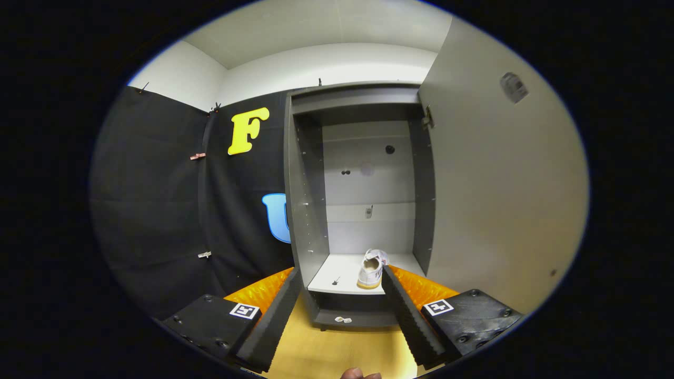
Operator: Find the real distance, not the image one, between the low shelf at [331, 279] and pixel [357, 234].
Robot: About 26 cm
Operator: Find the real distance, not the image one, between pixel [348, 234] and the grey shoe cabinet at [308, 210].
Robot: About 27 cm
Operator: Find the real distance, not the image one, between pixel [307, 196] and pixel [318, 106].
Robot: About 29 cm
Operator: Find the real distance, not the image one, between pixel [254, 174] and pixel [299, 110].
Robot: About 54 cm
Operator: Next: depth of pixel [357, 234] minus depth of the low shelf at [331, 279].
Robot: About 21 cm
